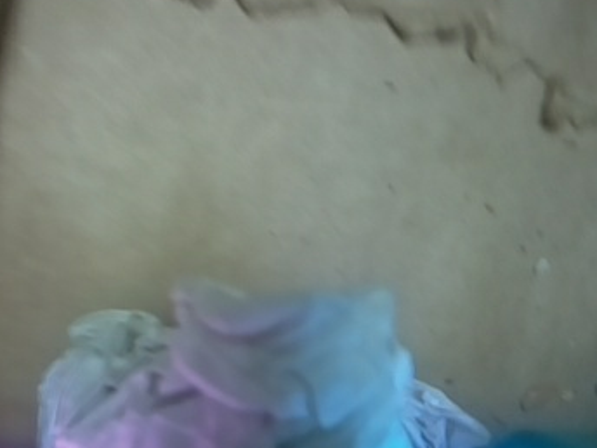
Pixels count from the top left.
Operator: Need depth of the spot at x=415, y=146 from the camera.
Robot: about 8.2 cm
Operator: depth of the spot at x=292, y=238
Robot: about 7.8 cm
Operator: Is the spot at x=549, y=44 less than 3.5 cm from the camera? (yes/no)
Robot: no
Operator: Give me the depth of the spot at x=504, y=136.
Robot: about 8.4 cm
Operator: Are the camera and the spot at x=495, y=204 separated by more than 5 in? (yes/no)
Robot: no
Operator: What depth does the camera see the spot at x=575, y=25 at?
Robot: about 8.6 cm
